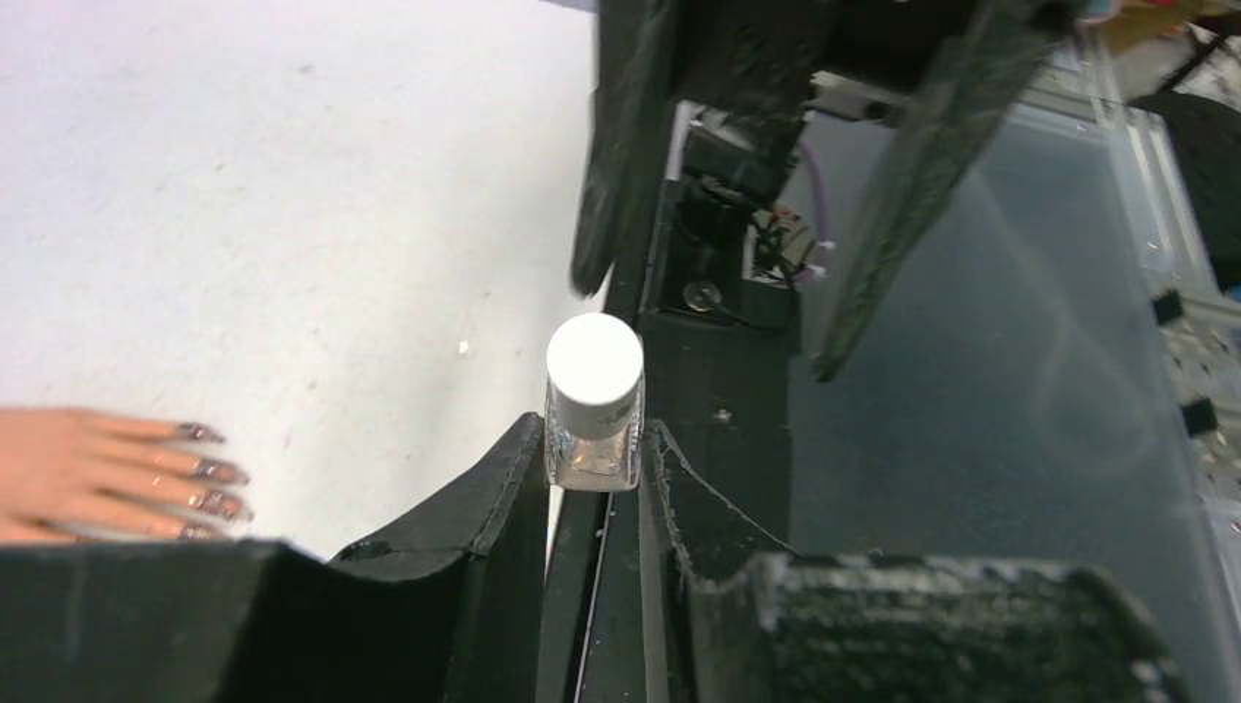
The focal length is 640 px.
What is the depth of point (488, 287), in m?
0.514
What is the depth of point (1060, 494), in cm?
52.0
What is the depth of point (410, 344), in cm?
48.2
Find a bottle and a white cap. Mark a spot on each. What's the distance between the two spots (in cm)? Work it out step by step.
Bottle: pixel (591, 413), depth ≈ 10.6 cm
White cap: pixel (596, 344), depth ≈ 10.4 cm
Difference in the image plane ≈ 1.1 cm
Depth difference = 10.6 − 10.4 = 0.2 cm
Straight-line distance = √(difference in the image plane² + depth difference²) = √(1.1² + 0.2²) = 1.1 cm
